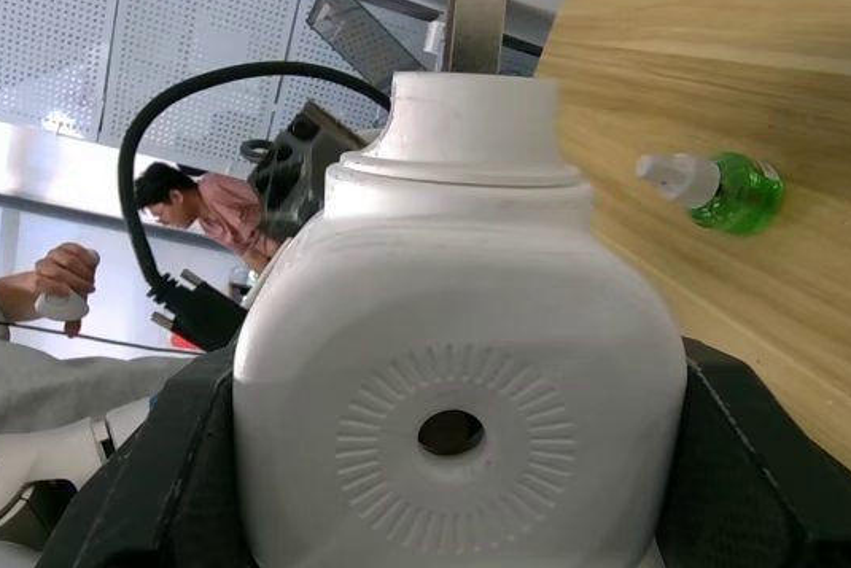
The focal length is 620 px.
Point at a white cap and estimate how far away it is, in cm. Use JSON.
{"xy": [684, 177], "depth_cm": 33.1}
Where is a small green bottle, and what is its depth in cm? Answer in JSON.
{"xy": [730, 193], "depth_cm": 33.6}
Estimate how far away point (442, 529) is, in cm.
7.9
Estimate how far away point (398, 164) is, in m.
0.075
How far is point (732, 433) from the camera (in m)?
0.066
